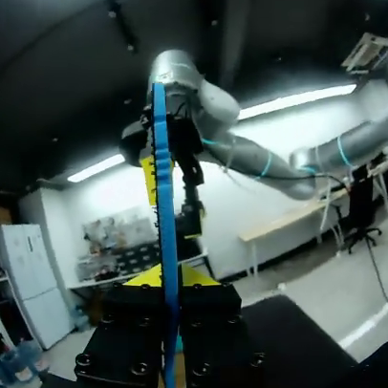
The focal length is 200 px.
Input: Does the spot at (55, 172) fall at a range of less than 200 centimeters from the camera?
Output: nope
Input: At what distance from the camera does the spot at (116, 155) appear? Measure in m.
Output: approx. 2.888 meters
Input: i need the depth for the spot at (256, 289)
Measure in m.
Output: approx. 2.463 meters
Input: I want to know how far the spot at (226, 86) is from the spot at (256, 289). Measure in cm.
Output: approx. 303.7 centimeters
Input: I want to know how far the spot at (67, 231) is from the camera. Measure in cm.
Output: approx. 315.6 centimeters
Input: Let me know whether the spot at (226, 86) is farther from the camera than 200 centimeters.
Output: yep
